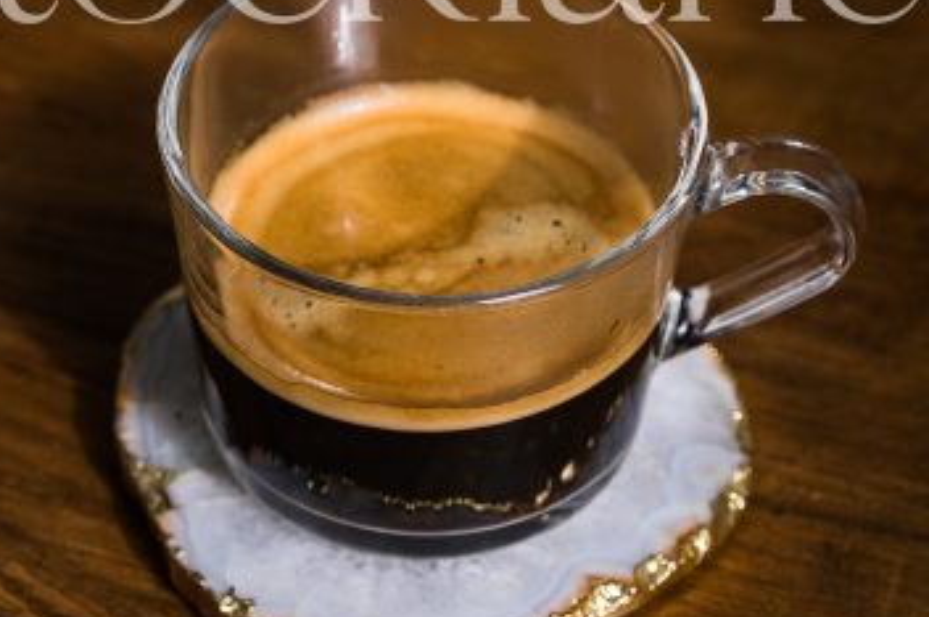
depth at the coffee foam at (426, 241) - 0.571 m
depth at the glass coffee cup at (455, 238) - 0.571 m
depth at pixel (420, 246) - 0.570 m
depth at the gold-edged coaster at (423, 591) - 0.554 m
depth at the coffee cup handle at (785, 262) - 0.573 m
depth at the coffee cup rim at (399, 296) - 0.522 m
